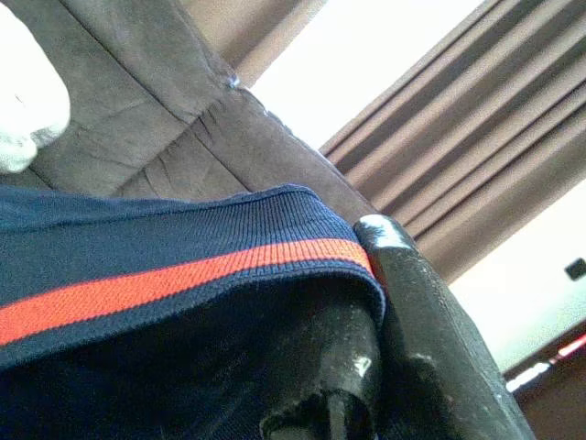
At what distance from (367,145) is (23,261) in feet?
3.55

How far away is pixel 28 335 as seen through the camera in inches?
2.46

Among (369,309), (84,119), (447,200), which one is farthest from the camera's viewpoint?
(447,200)

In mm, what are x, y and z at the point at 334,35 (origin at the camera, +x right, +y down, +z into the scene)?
(112, -499, 1034)

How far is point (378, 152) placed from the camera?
3.602ft

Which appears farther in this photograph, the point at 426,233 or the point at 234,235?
the point at 426,233

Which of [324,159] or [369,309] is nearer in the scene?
[369,309]

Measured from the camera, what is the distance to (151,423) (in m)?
0.09

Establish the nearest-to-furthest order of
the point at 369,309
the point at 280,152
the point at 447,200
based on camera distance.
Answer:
the point at 369,309 < the point at 280,152 < the point at 447,200

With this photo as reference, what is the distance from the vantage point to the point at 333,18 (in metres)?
1.02

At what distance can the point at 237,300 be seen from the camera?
6.7cm

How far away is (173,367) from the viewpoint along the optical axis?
0.09 metres

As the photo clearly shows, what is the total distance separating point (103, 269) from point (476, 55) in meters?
1.17

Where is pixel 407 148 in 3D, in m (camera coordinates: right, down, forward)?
(0.334, -0.195, 1.098)

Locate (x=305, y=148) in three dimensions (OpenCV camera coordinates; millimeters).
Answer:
(29, -173, 972)

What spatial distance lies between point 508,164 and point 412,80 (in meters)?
0.37

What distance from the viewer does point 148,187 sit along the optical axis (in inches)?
32.91

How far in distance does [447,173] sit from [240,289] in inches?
44.21

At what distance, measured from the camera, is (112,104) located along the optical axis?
80.4 cm

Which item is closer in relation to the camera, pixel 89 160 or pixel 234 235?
pixel 234 235

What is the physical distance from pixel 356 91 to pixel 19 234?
1.10 meters

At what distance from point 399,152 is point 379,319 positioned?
3.615ft

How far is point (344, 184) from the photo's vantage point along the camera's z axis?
1012 millimetres
